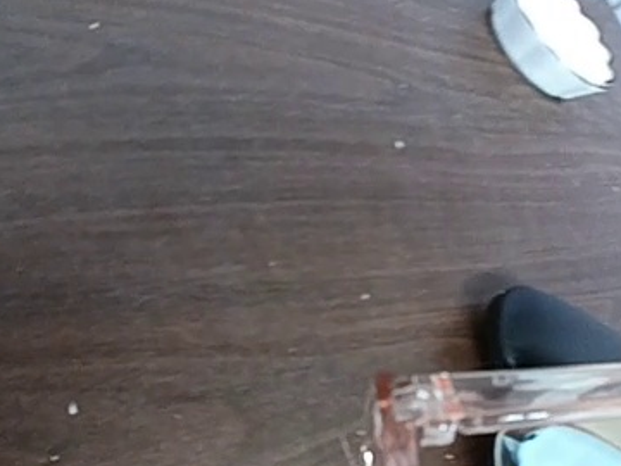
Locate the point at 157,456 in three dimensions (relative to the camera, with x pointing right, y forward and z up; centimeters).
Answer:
(-6.5, 22.5, -9.2)

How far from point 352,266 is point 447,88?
7.29 inches

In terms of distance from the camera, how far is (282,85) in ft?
1.119

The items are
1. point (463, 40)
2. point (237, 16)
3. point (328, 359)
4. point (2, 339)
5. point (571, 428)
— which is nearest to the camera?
point (2, 339)

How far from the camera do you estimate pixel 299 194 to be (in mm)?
315

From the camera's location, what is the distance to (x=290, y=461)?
0.251 meters

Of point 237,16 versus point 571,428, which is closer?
point 571,428

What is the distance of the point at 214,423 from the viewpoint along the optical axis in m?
0.243

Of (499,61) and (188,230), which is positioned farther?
(499,61)

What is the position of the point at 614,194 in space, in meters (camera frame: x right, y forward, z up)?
(0.284, 0.494, 0.041)

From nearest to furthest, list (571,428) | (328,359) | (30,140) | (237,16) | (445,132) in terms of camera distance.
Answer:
(30,140) < (328,359) < (571,428) < (237,16) < (445,132)

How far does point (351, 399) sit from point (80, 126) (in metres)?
0.190

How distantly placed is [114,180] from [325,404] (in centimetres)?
14.7

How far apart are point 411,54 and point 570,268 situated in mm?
202

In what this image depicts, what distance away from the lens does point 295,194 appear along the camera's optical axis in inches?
12.37

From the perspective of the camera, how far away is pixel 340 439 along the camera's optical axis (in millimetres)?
268

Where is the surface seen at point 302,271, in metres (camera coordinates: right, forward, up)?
(-0.004, 0.296, -0.020)

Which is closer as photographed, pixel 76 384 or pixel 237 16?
pixel 76 384

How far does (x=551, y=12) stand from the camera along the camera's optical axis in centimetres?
51.5

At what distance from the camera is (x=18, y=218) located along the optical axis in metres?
0.236

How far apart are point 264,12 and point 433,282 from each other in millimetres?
202

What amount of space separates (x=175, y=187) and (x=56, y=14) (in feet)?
0.403

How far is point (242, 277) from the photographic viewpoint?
0.279 meters
